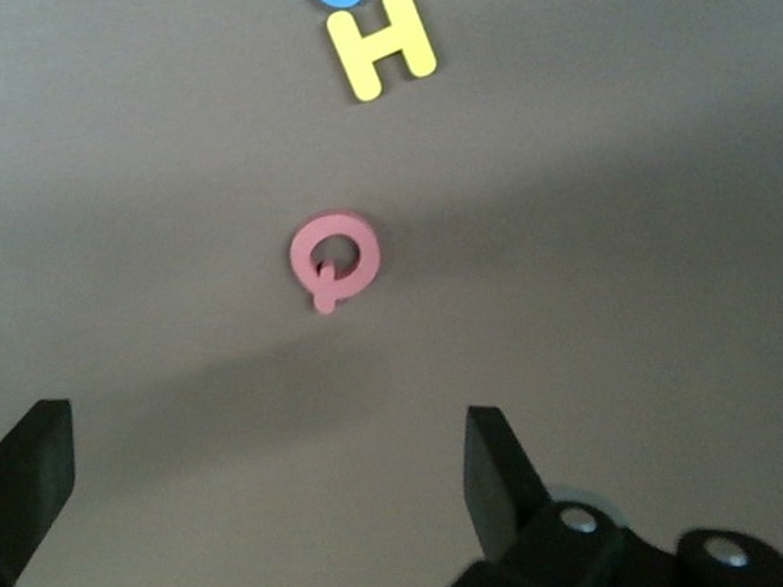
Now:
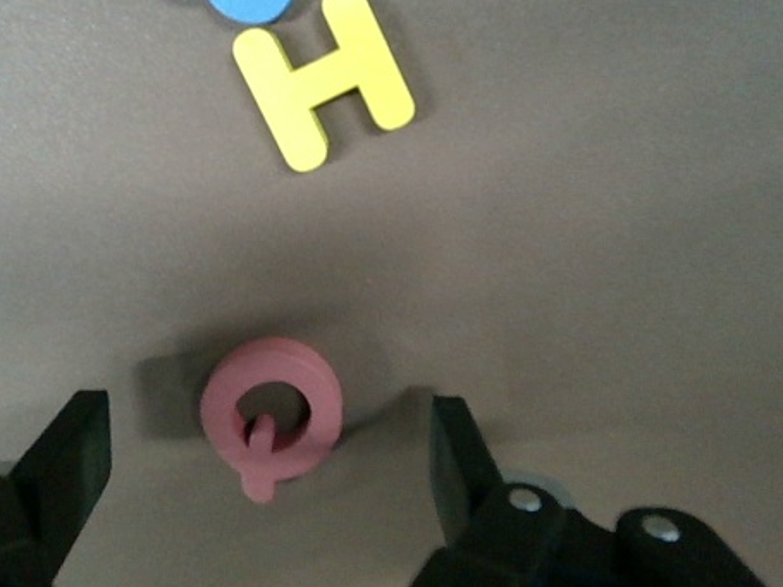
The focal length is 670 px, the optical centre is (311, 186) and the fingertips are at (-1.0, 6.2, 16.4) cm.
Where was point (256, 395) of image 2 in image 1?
[324, 243]
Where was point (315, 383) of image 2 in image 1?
[365, 237]
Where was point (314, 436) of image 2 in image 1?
[362, 270]
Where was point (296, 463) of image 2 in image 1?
[351, 287]
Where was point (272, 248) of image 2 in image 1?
[339, 152]
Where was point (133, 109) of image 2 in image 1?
[259, 58]
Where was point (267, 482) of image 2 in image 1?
[331, 300]
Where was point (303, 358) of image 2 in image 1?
[358, 221]
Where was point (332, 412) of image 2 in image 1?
[375, 256]
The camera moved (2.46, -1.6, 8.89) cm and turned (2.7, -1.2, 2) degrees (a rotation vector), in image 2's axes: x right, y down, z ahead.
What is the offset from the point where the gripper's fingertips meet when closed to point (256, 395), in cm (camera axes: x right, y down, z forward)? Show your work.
In image 1: (324, 243)
Lens distortion: small
Without the rotation = (324, 243) rotated by (-2.7, 1.2, -2) degrees = (341, 274)
Parallax in y = 274 − 395 = -121 px
Pixels from centre = 274 − 186 = 88 px
Depth = (focal length × move down − pixels from centre × move ahead) / parallax = (670 × (-1.6) − 88 × 8.89) / (-121) = (-1072 − 782.32) / (-121) = -1854.32 / (-121) = 15.3 cm
Right of the camera = (x − centre x) × depth / focal length = (256 − 311) × 15.3 / 670 = -1.3 cm
Down from the camera = (y − centre y) × depth / focal length = (395 − 186) × 15.3 / 670 = 4.8 cm
Offset = (right, down, depth) − fingertips = (-1.3, 4.8, 15.3) − (-1.0, 6.2, 16.4) = (-0.3, -1.4, -1.1) cm
Would the fingertips close on that exact spot? maybe
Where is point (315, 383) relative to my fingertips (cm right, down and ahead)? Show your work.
In image 1: (365, 237)
Lens distortion: small
Without the rotation = (365, 237) rotated by (-2.7, 1.2, -2) degrees = (382, 267)
Parallax in y = 267 − 383 = -116 px
Pixels from centre = 267 − 186 = 81 px
Depth = (focal length × move down − pixels from centre × move ahead) / parallax = (670 × (-1.6) − 81 × 8.89) / (-116) = (-1072 − 720.09) / (-116) = -1792.09 / (-116) = 15.4 cm
Right of the camera = (x − centre x) × depth / focal length = (315 − 311) × 15.4 / 670 = 0.1 cm
Down from the camera = (y − centre y) × depth / focal length = (383 − 186) × 15.4 / 670 = 4.5 cm
Offset = (right, down, depth) − fingertips = (0.1, 4.5, 15.4) − (-1.0, 6.2, 16.4) = (1.1, -1.7, -1.0) cm
Would the fingertips close on that exact spot? maybe
